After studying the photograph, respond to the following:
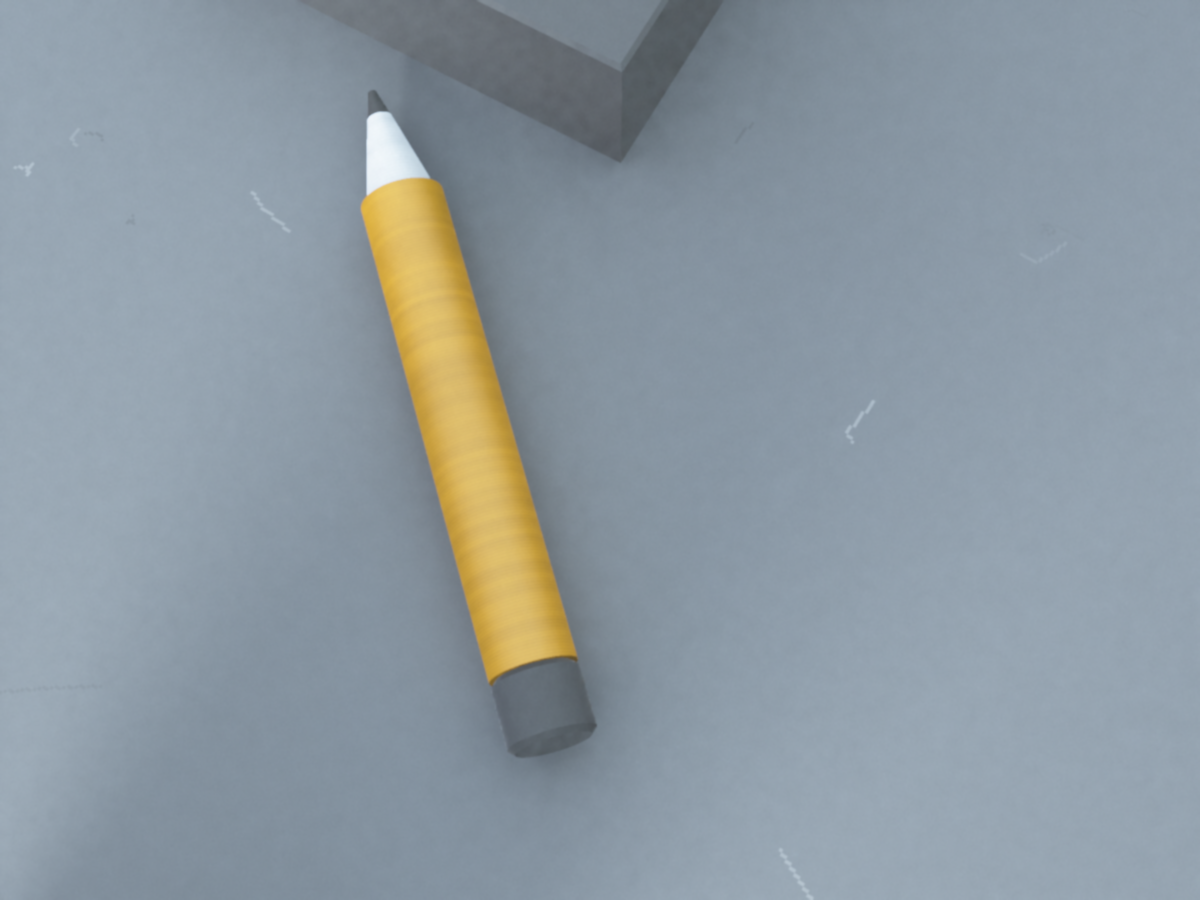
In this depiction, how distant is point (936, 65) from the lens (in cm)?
32.8

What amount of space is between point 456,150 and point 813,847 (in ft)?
0.436

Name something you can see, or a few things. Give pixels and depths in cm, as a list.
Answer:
- marker (472,452): 28.9 cm

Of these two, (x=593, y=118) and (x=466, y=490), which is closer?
(x=466, y=490)

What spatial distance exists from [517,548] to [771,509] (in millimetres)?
44

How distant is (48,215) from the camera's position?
12.55 inches

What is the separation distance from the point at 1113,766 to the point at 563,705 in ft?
0.283

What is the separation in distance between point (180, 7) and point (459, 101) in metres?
0.054

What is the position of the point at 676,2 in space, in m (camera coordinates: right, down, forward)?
(0.012, -0.073, 0.302)

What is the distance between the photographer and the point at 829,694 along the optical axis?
0.290 metres

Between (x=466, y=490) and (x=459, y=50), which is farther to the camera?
(x=459, y=50)

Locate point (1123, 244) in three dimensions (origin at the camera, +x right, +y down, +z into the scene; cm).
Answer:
(8.9, -3.5, 31.6)

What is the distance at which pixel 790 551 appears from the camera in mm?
298

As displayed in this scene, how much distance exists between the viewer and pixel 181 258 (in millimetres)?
316

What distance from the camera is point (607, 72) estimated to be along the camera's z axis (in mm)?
295

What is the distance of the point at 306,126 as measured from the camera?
324mm

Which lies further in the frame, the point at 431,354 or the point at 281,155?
the point at 281,155

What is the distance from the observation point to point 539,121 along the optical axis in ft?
1.061
